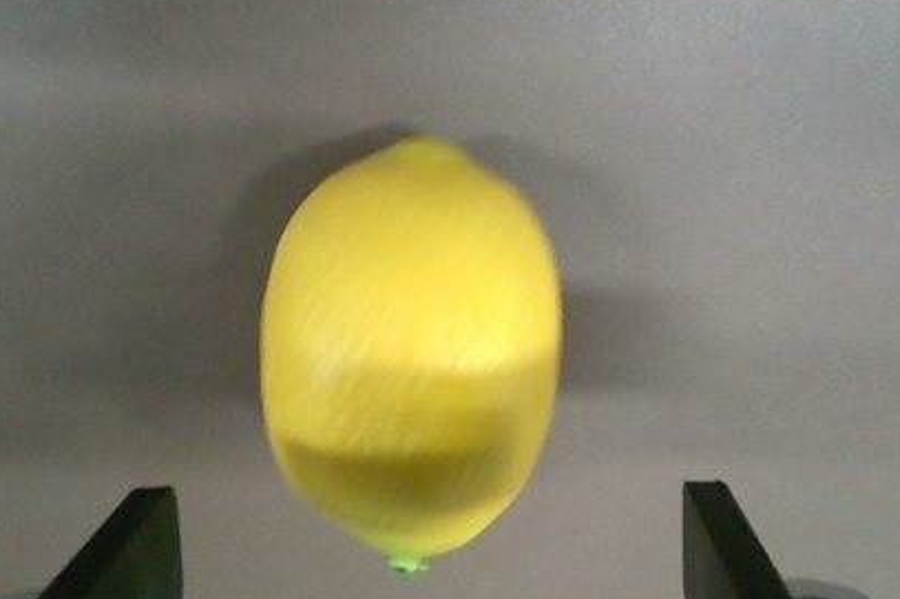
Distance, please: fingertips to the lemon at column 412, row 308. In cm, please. 3.8
